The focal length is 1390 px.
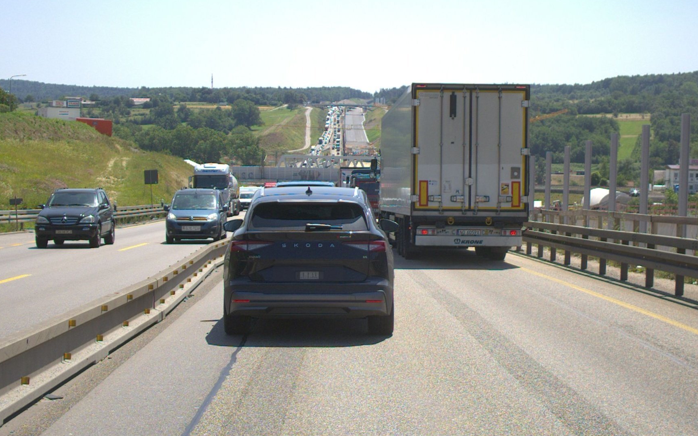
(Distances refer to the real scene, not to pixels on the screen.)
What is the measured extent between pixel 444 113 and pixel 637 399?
1985cm

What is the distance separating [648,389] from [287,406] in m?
3.11

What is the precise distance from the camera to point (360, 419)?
9491mm

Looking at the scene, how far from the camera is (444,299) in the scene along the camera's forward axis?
20314 mm

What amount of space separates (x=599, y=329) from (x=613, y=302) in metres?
4.14

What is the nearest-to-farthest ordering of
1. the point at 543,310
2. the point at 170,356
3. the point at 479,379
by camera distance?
the point at 479,379, the point at 170,356, the point at 543,310

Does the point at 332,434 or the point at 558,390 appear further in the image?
the point at 558,390

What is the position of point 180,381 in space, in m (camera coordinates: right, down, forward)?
(-1.37, 1.32, 11.34)

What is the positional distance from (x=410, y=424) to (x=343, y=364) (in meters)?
3.27

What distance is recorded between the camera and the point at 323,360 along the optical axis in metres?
12.8

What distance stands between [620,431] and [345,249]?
508 cm

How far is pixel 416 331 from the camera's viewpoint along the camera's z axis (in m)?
15.6

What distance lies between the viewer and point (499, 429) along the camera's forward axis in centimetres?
920

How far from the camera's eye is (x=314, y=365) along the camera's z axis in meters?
12.5

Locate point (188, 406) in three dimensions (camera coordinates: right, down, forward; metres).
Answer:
(-1.15, 1.34, 9.93)

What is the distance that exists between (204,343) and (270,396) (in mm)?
3716

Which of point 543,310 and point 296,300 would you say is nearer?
point 296,300

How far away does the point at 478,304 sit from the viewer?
19429 millimetres

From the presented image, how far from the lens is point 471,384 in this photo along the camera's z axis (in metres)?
11.3

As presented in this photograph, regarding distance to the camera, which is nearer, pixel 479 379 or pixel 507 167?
pixel 479 379

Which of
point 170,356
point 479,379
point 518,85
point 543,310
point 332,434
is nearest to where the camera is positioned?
point 332,434

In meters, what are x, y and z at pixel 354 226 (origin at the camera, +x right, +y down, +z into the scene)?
(0.05, 0.08, 13.92)

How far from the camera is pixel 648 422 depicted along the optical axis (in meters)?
9.53
